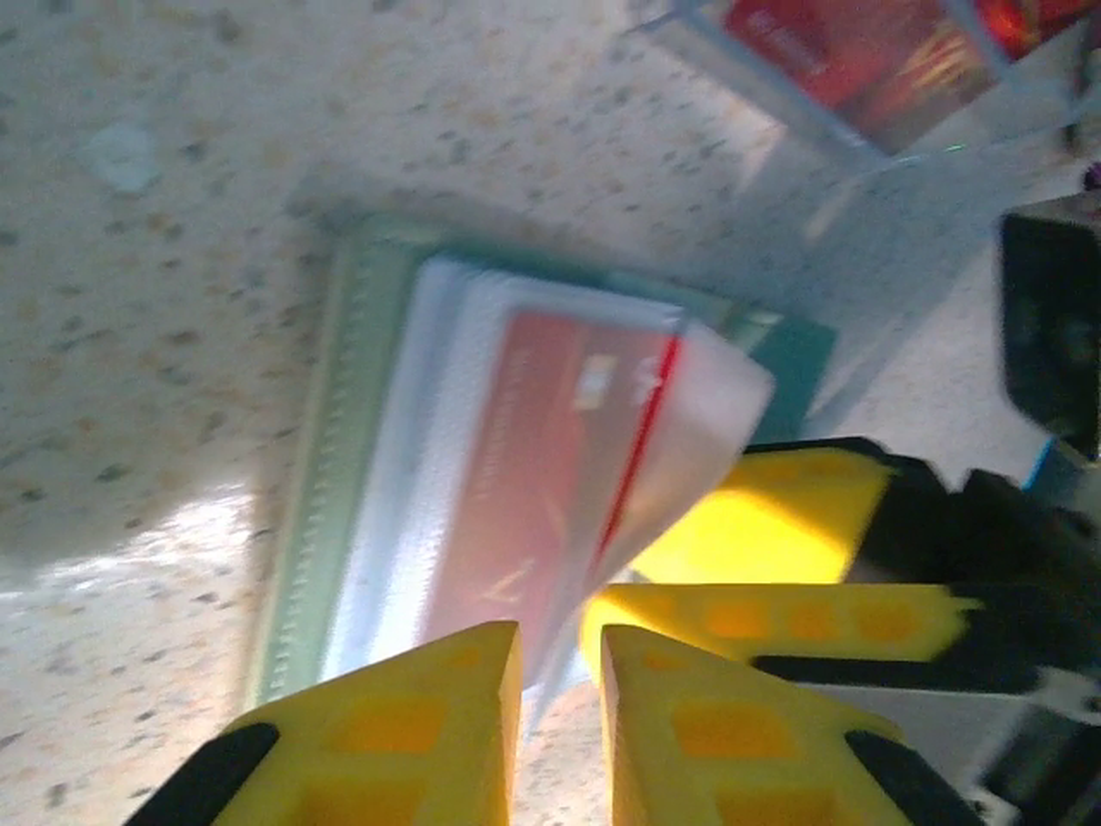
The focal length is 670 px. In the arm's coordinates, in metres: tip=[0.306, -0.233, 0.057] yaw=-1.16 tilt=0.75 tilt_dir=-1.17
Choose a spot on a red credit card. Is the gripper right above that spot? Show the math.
Red credit card: at (534, 448)
Where the gripper would land: (428, 545)
Error right in the image ≈ 0.022 m
Error up in the image ≈ 0.011 m
Image right, in the arm's axes = (cos(yaw), sin(yaw)) = (cos(-1.16), sin(-1.16)) = (0.399, -0.917)
Image up, in the arm's axes = (-sin(yaw), cos(yaw)) = (0.917, 0.399)
Move = error right × image right + error up × image up = 0.022 × (0.399, -0.917) + 0.011 × (0.917, 0.399) = (0.019, -0.016) m
New position = tip + move = (0.306, -0.233) + (0.019, -0.016) = (0.325, -0.249) m
Length of the move = √(0.019² + (-0.016)²) = 0.025 m
Lined up (within 0.02 m)? 0.025 ≥ 0.02, so no
